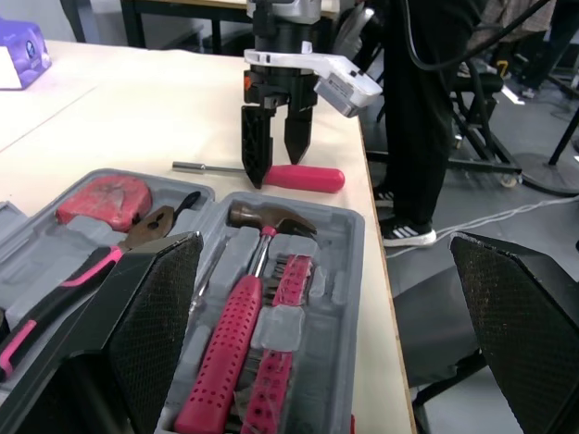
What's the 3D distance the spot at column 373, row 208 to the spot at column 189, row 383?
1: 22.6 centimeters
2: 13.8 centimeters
1
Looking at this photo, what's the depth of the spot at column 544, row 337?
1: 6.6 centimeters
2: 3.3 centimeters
1
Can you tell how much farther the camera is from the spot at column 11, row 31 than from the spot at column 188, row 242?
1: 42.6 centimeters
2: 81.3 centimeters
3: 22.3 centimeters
1
